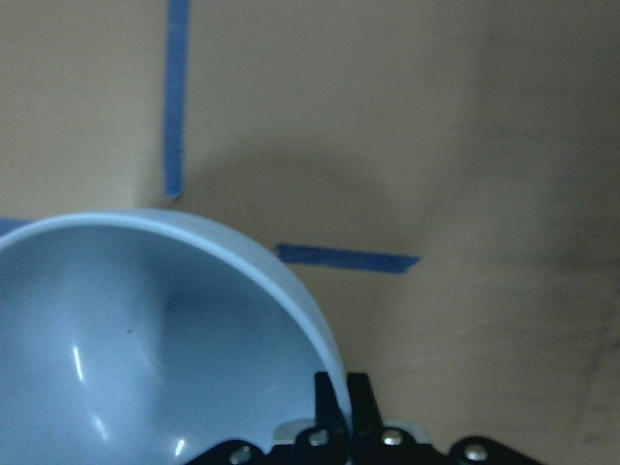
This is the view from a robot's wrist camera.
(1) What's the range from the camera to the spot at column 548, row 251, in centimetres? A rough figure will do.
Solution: 23
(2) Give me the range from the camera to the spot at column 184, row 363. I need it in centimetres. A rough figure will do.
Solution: 19
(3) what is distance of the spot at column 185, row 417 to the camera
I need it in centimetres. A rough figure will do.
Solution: 19
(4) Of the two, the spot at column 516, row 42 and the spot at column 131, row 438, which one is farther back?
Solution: spot at column 516, row 42
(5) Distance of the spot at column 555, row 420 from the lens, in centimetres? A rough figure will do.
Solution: 25
